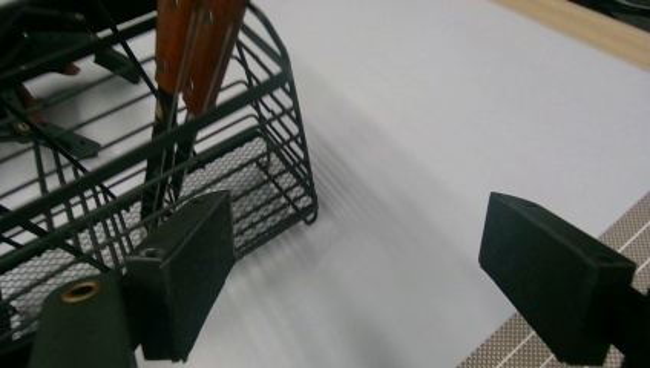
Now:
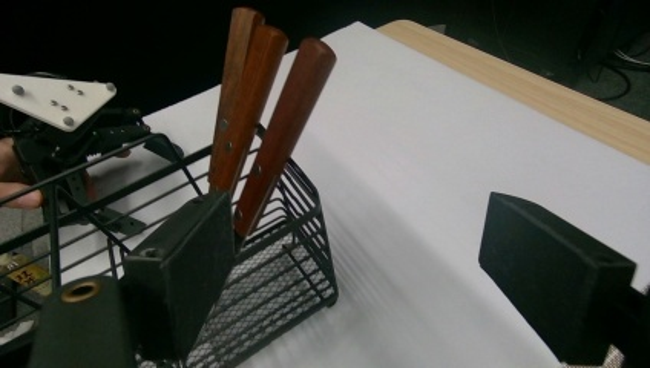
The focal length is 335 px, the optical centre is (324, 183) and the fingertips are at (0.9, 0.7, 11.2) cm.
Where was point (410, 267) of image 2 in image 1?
[397, 183]
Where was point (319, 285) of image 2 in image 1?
[296, 201]
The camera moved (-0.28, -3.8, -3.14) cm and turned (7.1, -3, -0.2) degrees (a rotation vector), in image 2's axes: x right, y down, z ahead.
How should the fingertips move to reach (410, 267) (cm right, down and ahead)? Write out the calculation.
Match in image 1: (397, 183)
Lens distortion: small
Without the rotation = (397, 183) rotated by (-7.1, 3, 0.2) degrees = (416, 225)
Disparity in y = 225 − 267 = -42 px
Pixels from centre = 225 − 183 = 42 px
Depth = (focal length × move down − pixels from centre × move ahead) ÷ disparity = (335 × (-3.8) − 42 × (-3.14)) ÷ (-42) = (-1273 − (-131.88)) ÷ (-42) = -1141.12 ÷ (-42) = 27.2 cm
Right of the camera = (x − centre x) × depth ÷ focal length = (410 − 324) × 27.2 ÷ 335 = 7.0 cm
Down from the camera = (y − centre y) × depth ÷ focal length = (267 − 183) × 27.2 ÷ 335 = 6.8 cm
Offset = (right, down, depth) − fingertips = (7.0, 6.8, 27.2) − (0.9, 0.7, 11.2) = (6.1, 6.1, 16.0) cm
Between the fingers? no
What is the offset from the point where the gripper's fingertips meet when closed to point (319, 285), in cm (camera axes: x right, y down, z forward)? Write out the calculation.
Match in image 1: (296, 201)
Lens distortion: small
Without the rotation = (296, 201) rotated by (-7.1, 3, 0.2) degrees = (313, 243)
Disparity in y = 243 − 285 = -42 px
Pixels from centre = 243 − 183 = 60 px
Depth = (focal length × move down − pixels from centre × move ahead) ÷ disparity = (335 × (-3.8) − 60 × (-3.14)) ÷ (-42) = (-1273 − (-188.4)) ÷ (-42) = -1084.6 ÷ (-42) = 25.8 cm
Right of the camera = (x − centre x) × depth ÷ focal length = (319 − 324) × 25.8 ÷ 335 = -0.4 cm
Down from the camera = (y − centre y) × depth ÷ focal length = (285 − 183) × 25.8 ÷ 335 = 7.9 cm
Offset = (right, down, depth) − fingertips = (-0.4, 7.9, 25.8) − (0.9, 0.7, 11.2) = (-1.3, 7.2, 14.6) cm
Between the fingers? no
